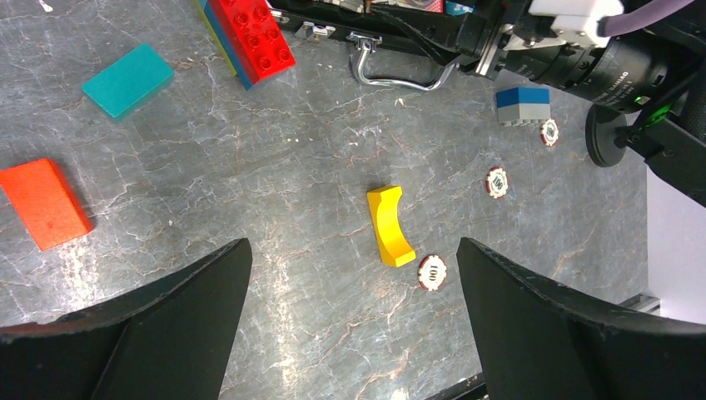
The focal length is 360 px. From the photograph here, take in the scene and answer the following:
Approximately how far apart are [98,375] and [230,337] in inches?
2.58

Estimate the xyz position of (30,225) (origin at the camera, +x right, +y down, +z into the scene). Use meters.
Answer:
(-0.193, 0.014, 0.210)

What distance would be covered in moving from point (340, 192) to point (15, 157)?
232 mm

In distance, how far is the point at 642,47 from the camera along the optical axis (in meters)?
0.220

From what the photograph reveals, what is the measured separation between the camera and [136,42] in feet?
0.837

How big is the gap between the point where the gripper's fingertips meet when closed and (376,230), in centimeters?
21.3

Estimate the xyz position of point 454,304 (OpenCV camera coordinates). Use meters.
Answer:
(0.114, 0.122, 0.426)

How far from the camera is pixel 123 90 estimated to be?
0.760 ft

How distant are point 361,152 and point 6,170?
0.838 ft

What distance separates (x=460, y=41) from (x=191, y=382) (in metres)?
0.214

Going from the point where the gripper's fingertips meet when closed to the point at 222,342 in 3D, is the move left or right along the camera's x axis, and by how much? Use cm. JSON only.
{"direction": "left", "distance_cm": 4.2}

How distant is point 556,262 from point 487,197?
183 millimetres

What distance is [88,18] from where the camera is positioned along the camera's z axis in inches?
9.49

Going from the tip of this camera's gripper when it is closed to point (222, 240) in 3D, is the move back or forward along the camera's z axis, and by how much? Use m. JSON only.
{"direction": "forward", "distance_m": 0.141}

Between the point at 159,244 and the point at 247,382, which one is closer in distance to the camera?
the point at 159,244

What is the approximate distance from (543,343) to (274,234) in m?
0.257

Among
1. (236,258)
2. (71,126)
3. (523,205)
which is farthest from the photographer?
(523,205)

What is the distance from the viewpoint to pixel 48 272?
0.234 meters

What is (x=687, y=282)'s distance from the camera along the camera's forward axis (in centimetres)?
68.0

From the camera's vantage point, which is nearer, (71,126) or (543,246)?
(71,126)

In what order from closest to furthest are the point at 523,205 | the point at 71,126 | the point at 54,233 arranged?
the point at 54,233 → the point at 71,126 → the point at 523,205

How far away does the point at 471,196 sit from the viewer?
1.431ft

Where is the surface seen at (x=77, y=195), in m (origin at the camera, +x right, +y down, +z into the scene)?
(-0.189, -0.004, 0.240)

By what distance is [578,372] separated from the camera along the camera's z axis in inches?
2.71

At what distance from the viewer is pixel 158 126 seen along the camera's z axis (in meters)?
0.264

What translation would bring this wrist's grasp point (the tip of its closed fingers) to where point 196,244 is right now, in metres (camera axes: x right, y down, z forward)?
(-0.124, 0.015, 0.130)

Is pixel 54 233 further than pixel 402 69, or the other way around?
pixel 402 69
